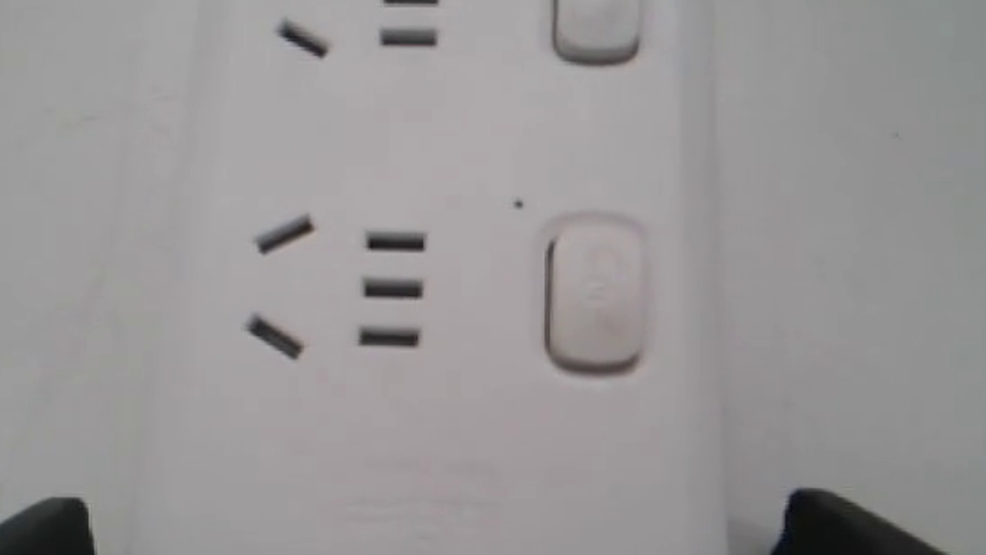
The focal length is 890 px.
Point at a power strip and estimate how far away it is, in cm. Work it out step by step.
Location: (435, 489)
Opposite edges: (187, 347), (701, 347)
Apparent size = 701 − 187 = 514 px
Real size ≈ 6.4 cm
Distance from the camera = focal length × real size ÷ apparent size = 890 × 6.4 ÷ 514 = 11.1 cm
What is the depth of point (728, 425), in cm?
13.5
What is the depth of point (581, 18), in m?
0.12
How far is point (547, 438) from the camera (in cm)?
10.6
